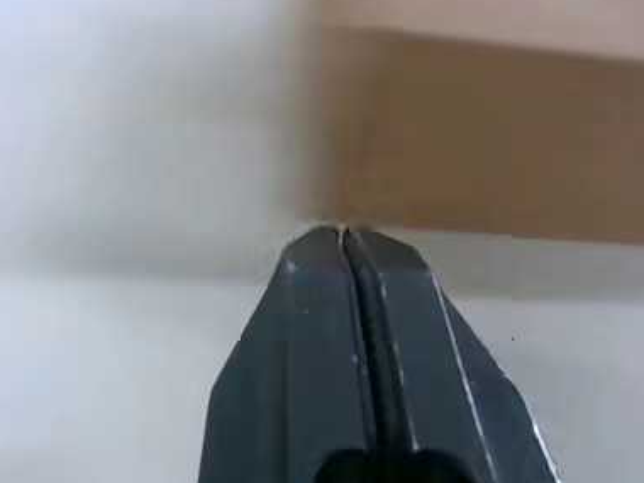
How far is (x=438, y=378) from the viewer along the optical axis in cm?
6.3

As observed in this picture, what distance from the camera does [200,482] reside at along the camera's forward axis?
2.28 inches

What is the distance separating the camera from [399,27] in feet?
0.374

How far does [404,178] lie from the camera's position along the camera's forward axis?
142 mm

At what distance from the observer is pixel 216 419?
0.062 m

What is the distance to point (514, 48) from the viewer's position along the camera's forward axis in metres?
0.118

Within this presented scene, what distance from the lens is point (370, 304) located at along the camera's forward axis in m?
0.070
